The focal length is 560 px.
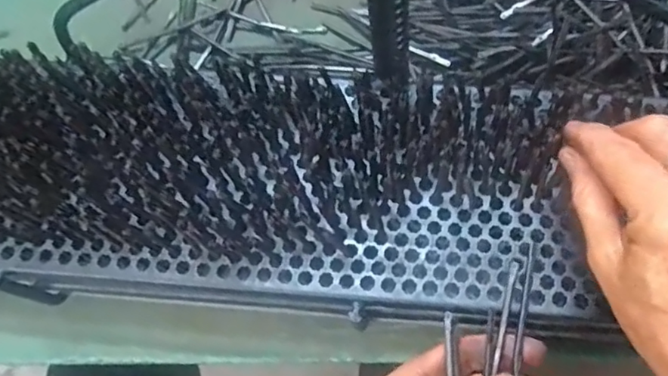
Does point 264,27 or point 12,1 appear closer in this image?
point 264,27

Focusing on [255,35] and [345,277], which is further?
[255,35]

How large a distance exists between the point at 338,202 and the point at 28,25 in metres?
0.384

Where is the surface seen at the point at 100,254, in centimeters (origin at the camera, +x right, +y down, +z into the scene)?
(-13.3, 3.8, 34.3)

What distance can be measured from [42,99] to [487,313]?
282mm

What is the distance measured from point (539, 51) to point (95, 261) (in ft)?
1.045

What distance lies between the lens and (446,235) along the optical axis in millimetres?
315

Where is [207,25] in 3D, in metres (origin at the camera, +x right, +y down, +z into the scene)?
(-0.105, -0.138, 0.490)

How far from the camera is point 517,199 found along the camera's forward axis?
0.315 metres

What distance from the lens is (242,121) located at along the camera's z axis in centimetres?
34.6

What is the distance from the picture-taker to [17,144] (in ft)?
1.095

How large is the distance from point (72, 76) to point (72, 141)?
0.043 m

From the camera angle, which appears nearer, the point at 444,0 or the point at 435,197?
the point at 435,197

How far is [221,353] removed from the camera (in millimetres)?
397

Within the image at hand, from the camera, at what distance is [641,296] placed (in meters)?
0.208

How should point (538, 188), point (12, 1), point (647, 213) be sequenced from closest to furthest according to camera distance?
point (647, 213)
point (538, 188)
point (12, 1)

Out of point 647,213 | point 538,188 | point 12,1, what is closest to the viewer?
point 647,213

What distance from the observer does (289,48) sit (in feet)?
1.523

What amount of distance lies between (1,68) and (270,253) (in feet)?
0.648

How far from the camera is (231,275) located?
1.074ft

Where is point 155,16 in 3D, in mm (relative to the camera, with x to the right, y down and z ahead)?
(-153, -150, 509)

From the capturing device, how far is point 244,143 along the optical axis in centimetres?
34.5

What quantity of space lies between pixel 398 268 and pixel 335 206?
53 millimetres
